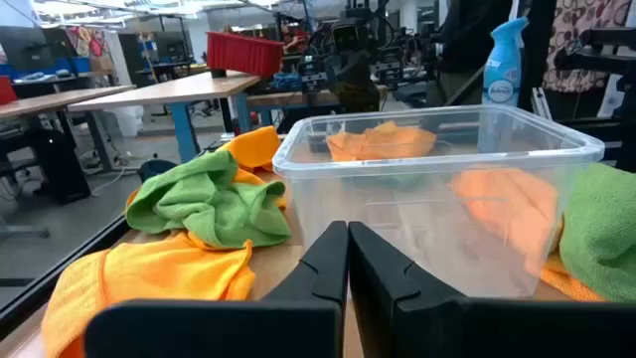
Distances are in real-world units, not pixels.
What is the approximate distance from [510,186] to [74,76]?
16.705 feet

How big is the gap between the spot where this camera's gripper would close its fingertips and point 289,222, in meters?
0.37

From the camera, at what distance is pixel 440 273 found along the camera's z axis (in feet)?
0.96

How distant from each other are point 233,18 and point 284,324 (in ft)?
17.66

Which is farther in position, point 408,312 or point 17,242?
point 17,242

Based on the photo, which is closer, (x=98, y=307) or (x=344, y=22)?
(x=98, y=307)

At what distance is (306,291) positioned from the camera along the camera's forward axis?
0.199 feet

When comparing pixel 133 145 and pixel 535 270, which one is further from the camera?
pixel 133 145

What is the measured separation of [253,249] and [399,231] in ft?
0.70

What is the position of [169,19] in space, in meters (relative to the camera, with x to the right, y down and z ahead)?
(-2.332, -2.513, 4.932)

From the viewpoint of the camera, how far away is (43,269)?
194.8cm

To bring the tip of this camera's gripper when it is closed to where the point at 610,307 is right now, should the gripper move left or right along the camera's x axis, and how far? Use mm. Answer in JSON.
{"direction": "right", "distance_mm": 23}

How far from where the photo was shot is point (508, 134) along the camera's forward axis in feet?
1.20

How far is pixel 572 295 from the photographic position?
285 millimetres

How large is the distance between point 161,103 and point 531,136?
4.926ft

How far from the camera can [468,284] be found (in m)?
0.30

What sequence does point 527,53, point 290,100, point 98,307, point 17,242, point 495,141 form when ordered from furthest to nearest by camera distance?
point 17,242
point 290,100
point 527,53
point 495,141
point 98,307

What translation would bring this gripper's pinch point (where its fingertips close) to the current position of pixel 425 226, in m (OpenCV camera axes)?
(0.077, 0.018, 0.157)

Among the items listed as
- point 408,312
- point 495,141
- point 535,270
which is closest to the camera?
point 408,312

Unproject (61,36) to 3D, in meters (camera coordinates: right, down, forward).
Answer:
(-3.278, -1.842, 4.028)

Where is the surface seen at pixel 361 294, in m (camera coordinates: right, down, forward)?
(0.011, 0.029, 0.083)

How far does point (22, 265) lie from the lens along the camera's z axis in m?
2.03

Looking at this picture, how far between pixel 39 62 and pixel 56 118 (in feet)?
3.88

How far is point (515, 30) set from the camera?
53.8 centimetres

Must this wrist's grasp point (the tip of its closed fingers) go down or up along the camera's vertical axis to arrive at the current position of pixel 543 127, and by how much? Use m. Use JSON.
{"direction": "up", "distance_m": 0.071}

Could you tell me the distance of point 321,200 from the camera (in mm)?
258

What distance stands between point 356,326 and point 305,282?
253 mm
